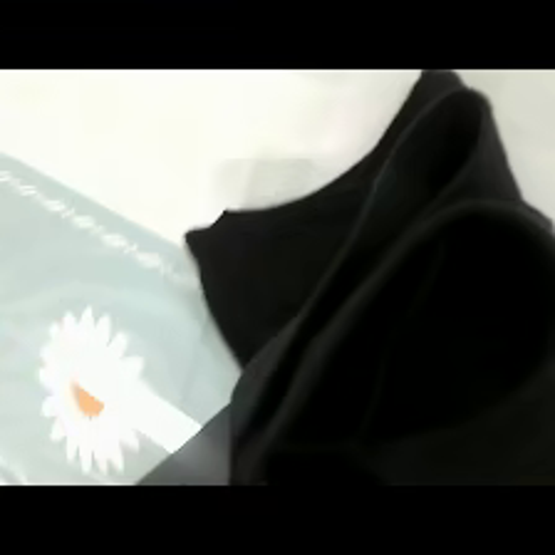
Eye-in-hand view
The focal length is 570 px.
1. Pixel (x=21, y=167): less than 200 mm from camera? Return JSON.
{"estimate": false}
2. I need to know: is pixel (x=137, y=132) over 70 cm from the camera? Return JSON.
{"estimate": false}
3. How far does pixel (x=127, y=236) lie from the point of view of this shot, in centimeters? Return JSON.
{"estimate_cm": 43.4}
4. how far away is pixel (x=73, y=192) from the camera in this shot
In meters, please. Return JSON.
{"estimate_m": 0.463}
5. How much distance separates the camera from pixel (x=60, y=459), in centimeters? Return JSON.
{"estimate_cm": 50.2}
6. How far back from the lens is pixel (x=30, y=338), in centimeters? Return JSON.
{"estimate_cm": 50.5}
